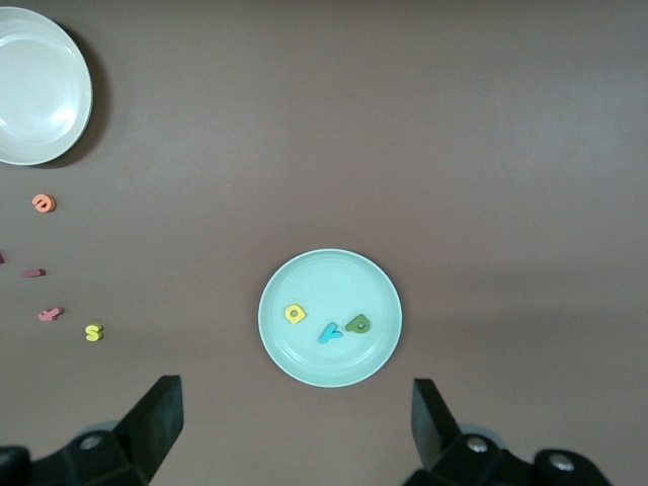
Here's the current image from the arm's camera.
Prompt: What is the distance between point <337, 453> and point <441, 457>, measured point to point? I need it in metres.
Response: 0.552 m

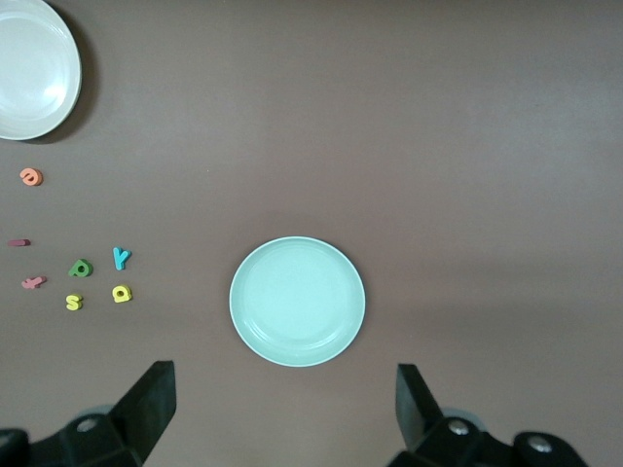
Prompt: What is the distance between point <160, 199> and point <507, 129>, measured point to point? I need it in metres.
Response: 0.508 m

